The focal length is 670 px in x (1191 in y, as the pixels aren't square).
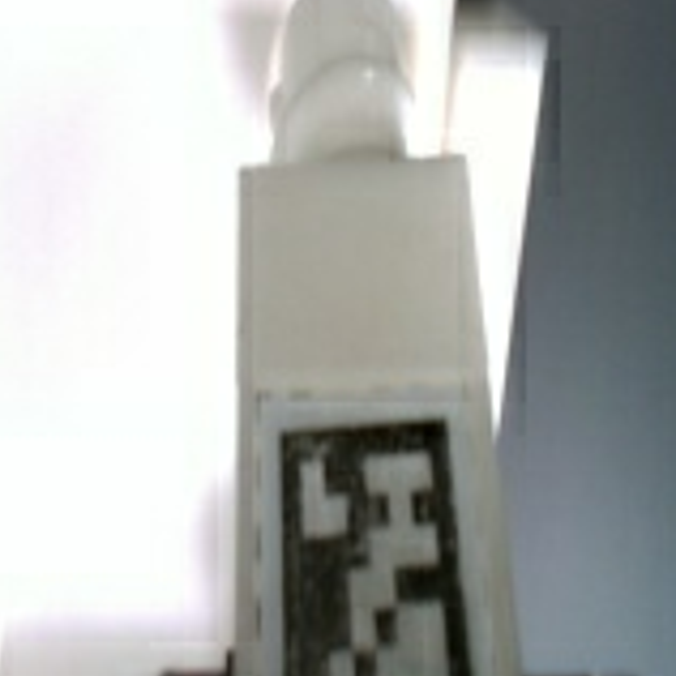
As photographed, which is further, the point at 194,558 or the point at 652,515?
the point at 652,515

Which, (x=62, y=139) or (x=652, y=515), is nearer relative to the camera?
(x=62, y=139)

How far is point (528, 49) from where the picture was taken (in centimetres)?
19.4

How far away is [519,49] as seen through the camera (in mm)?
191

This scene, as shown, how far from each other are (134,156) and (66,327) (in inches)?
1.51

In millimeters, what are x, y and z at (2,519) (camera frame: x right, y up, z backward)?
(-109, -33, -218)

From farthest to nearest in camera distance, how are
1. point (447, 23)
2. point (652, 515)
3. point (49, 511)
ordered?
1. point (652, 515)
2. point (49, 511)
3. point (447, 23)

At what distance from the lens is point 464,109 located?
18.4cm

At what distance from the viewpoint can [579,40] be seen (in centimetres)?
20.7

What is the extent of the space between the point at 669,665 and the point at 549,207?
141mm

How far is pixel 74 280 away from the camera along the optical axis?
20.1 centimetres

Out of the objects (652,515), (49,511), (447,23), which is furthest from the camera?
(652,515)

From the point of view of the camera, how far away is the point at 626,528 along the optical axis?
263mm

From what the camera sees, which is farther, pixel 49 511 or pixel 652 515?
pixel 652 515

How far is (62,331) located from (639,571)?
220 mm

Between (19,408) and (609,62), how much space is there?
192 millimetres

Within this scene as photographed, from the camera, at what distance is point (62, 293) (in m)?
0.201

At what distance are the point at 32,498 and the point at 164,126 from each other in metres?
0.085

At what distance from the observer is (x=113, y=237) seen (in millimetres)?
199

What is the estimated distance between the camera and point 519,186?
197 millimetres

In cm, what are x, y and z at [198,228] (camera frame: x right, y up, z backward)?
(-4.2, 1.8, -20.2)

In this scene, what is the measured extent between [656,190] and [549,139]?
4.0cm

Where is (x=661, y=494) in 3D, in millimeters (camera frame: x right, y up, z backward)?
(124, -34, -261)
